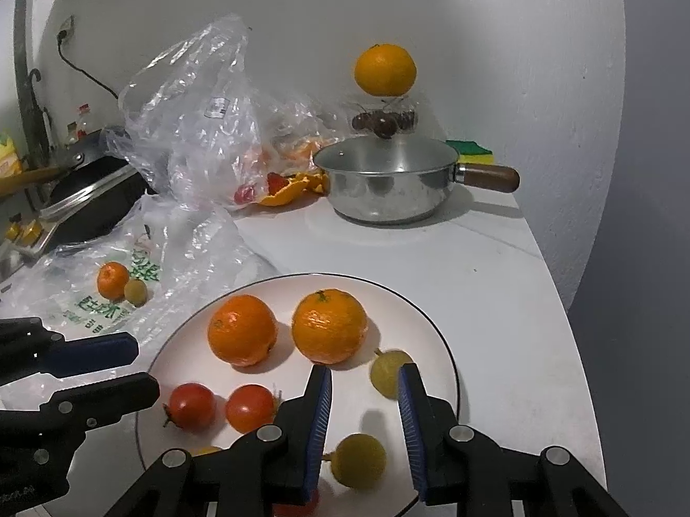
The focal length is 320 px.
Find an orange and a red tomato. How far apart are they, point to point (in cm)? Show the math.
Orange: pixel (329, 325), depth: about 17.0 cm
Red tomato: pixel (191, 407), depth: about 14.5 cm
Offset in the image plane: about 8.6 cm
Depth offset = 17.0 - 14.5 = 2.5 cm
Distance = sqrt(offset in the image plane^2 + depth offset^2) = sqrt(8.6^2 + 2.5^2) = 9.0 cm
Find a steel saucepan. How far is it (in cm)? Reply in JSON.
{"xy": [395, 180], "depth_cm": 29.1}
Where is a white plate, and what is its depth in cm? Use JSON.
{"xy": [347, 515], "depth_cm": 11.2}
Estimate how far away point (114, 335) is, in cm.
13.0
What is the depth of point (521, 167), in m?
0.547
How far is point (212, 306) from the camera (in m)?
0.204
